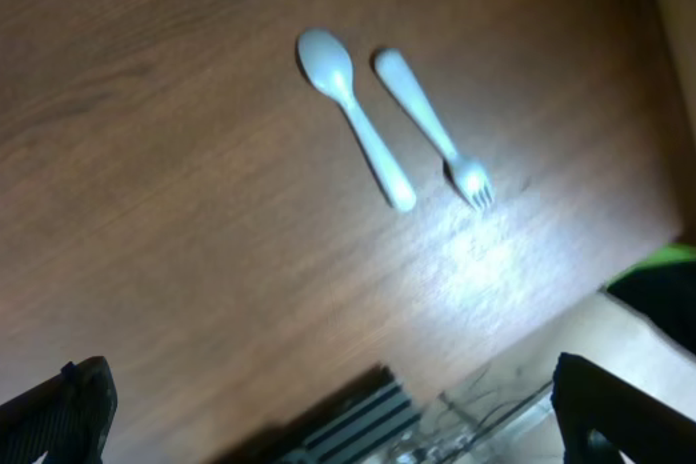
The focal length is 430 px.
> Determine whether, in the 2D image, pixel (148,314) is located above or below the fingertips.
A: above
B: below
A
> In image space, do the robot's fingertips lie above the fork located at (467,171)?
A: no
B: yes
A
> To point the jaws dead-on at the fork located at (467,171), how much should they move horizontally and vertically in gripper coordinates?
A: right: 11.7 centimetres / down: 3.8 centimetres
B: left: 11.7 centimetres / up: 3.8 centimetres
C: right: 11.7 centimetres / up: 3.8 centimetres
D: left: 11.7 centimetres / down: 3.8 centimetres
A
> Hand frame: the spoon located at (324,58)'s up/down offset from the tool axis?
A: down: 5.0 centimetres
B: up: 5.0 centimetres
B
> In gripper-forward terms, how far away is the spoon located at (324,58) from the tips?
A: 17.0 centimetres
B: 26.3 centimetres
B
